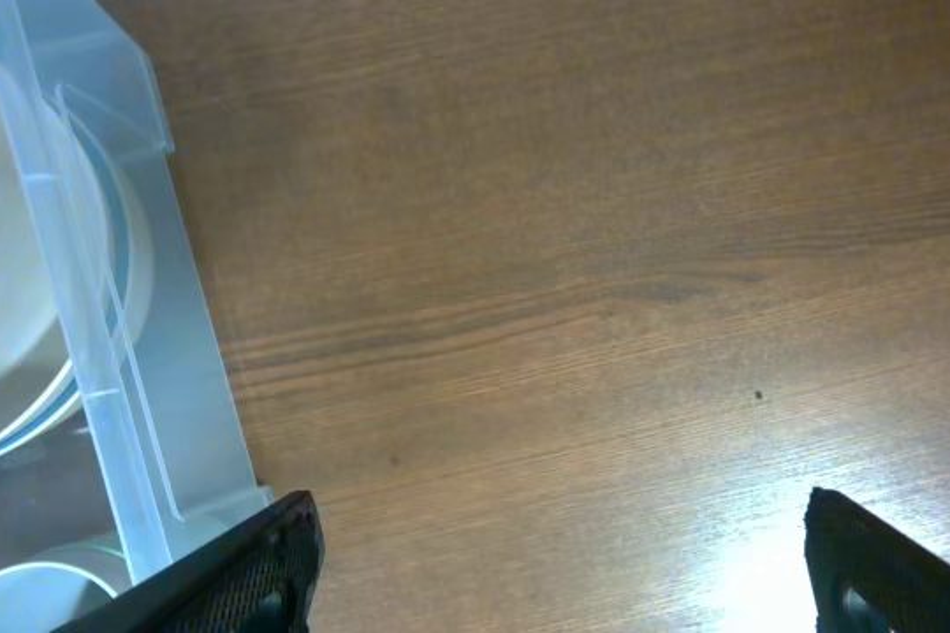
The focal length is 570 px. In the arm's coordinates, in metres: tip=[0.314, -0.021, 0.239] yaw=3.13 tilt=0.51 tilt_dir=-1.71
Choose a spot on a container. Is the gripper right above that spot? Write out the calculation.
Container: pixel (120, 463)
Spot straight below the gripper: (523, 404)
Error right in the picture ≈ -0.154 m
Error up in the picture ≈ -0.014 m
Picture right, in the arm's axes = (cos(yaw), sin(yaw)) = (cos(3.13), sin(3.13)) = (-1.000, 0.012)
Picture up, in the arm's axes = (-sin(yaw), cos(yaw)) = (-0.012, -1.000)
Move = error right × picture right + error up × picture up = -0.154 × (-1.000, 0.012) + (-0.014) × (-0.012, -1.000) = (0.154, 0.012) m
Target = tip + move = (0.314, -0.021) + (0.154, 0.012) = (0.468, -0.009) m
Length of the move = √(0.154² + 0.012²) = 0.154 m
Lined up (within 0.02 m)? 0.154 ≥ 0.02, so no
